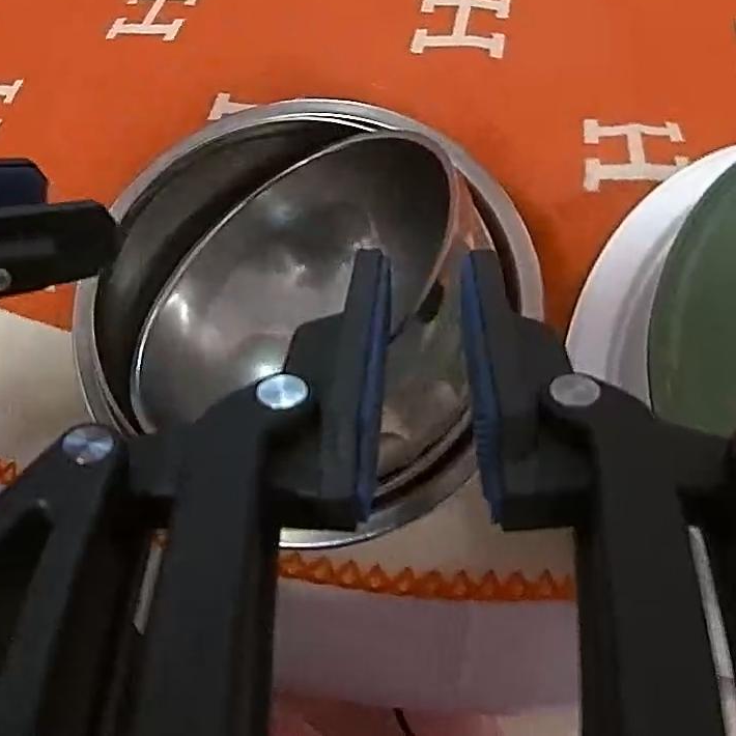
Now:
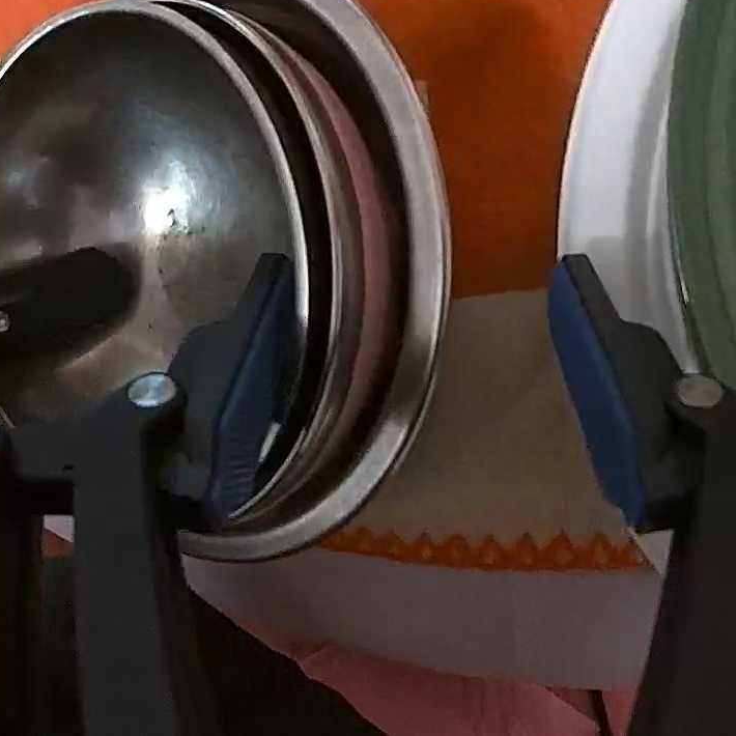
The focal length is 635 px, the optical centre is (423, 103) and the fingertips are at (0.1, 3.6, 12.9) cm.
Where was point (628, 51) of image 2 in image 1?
[616, 270]
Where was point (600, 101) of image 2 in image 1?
[603, 292]
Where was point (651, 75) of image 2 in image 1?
[628, 289]
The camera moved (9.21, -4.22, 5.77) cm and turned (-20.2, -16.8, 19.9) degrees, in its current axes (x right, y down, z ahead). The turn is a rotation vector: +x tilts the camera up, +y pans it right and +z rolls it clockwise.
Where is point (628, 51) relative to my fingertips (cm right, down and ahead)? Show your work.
Same point in image 1: (616, 270)
Lens distortion: too large to triangulate
Depth ~ 13.3 cm
Right of the camera ~ 4.5 cm
Down from the camera ~ -1.1 cm
Offset = (right, down, depth) - fingertips = (4.5, -1.1, 13.3) - (0.1, 3.6, 12.9) = (4.4, -4.7, 0.4) cm
Would the fingertips close on that exact spot? no
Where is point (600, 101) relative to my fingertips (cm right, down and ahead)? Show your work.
Same point in image 1: (603, 292)
Lens distortion: significant, but it mostly cancels in the depth
With the camera's turn undone = (603, 292) rotated by (20.2, 16.8, -19.9) degrees = (842, -40)
Parallax in x = 842 - 600 = 242 px
Pixels from centre = 842 - 423 = 419 px
Depth = (focal length * move right - pixels from centre * move ahead) / parallax = (635 * 9.21 - 419 * 5.77) / 242 = (5848.35 - 2417.63) / 242 = 3430.72 / 242 = 14.2 cm
Right of the camera ~ 4.1 cm
Down from the camera ~ -0.1 cm
Offset = (right, down, depth) - fingertips = (4.1, -0.1, 14.2) - (0.1, 3.6, 12.9) = (4.0, -3.7, 1.3) cm
Would the fingertips close on that exact spot? no
